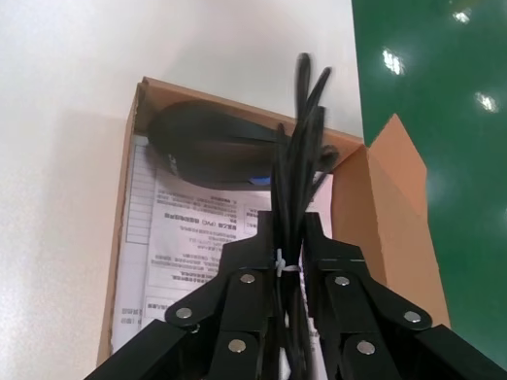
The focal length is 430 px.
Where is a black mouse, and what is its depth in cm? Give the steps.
Pixel: (219, 156)
Edge pixels: (201, 186), (218, 108)
Apparent size = √((218 - 201)² + (186 - 108)²) = 80 px
True size ≈ 5.0 cm
Distance from the camera = focal length · true size / apparent size = 430 · 5.0 / 80 = 26.9 cm
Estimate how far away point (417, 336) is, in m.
0.09
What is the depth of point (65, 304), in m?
0.25
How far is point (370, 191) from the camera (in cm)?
31.2
